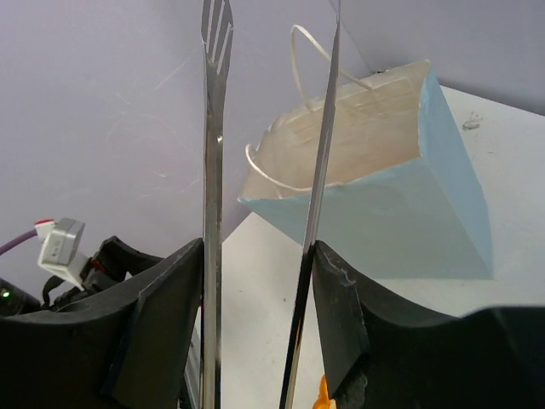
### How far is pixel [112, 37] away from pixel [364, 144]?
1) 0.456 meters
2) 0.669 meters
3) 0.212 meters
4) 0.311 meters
1)

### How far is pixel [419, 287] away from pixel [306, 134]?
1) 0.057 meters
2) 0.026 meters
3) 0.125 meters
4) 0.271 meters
4)

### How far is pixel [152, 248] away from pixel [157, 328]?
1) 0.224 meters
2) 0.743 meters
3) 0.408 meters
2)

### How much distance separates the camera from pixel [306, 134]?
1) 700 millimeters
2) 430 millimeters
2)

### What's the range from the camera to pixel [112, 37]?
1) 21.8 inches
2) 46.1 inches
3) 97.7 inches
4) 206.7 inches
1)

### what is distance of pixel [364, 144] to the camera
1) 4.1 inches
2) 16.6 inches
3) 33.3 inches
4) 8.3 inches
2)

